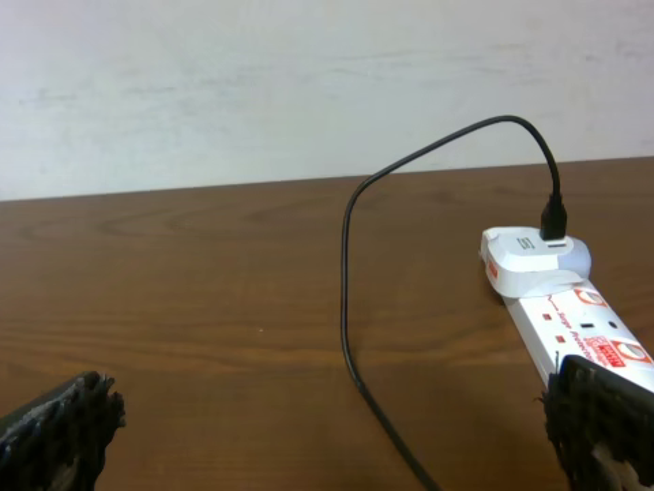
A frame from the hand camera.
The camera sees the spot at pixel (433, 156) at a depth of 0.60 metres.
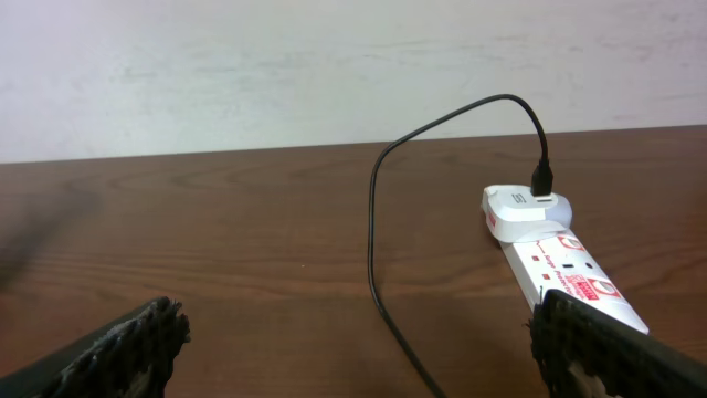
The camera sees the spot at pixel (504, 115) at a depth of 0.58 metres.
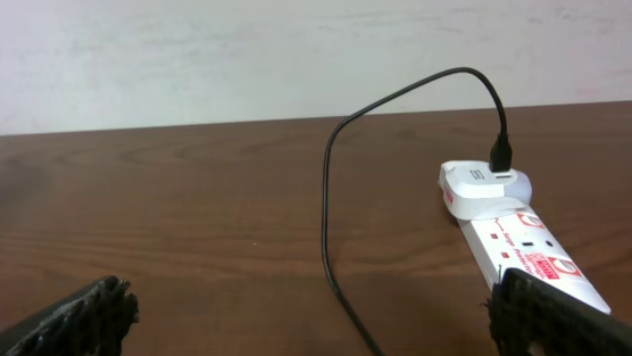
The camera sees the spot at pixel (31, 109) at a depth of 0.62 metres.
